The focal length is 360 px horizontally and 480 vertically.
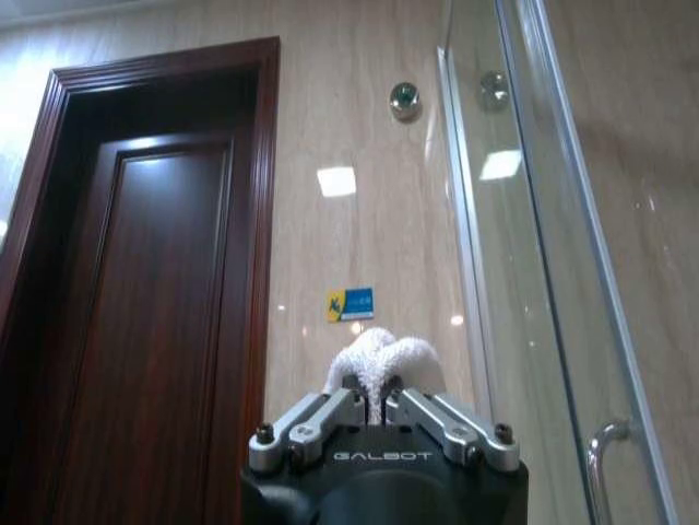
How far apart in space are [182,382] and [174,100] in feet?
2.424

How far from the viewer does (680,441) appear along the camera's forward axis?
0.738 m

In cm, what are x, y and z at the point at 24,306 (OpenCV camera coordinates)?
(-95.6, 9.3, 103.3)

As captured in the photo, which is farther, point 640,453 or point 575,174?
point 575,174

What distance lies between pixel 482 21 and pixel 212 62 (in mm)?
862

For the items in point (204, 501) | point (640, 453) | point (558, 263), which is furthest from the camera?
point (204, 501)

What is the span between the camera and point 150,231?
1.164m

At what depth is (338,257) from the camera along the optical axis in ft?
3.122

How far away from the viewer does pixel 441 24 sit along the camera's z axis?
1.038m

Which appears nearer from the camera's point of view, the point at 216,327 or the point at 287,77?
the point at 216,327

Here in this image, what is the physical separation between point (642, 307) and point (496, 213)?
0.366 m

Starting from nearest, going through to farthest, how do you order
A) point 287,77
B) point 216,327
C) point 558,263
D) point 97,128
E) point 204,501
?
point 558,263
point 204,501
point 216,327
point 287,77
point 97,128

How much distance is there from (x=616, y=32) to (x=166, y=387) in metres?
1.530

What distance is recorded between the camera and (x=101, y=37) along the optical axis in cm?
131.8

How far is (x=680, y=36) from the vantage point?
3.342ft

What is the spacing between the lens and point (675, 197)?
35.01 inches

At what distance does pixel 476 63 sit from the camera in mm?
905

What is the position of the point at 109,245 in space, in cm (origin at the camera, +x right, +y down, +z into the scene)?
(-79.9, -4.7, 116.5)

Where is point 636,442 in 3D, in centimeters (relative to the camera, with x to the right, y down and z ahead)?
(30.1, 14.1, 37.2)

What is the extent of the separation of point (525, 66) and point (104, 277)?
4.069 feet

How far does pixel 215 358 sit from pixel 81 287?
513mm

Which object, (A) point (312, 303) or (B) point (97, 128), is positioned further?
(B) point (97, 128)

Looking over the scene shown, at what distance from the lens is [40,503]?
0.941 metres
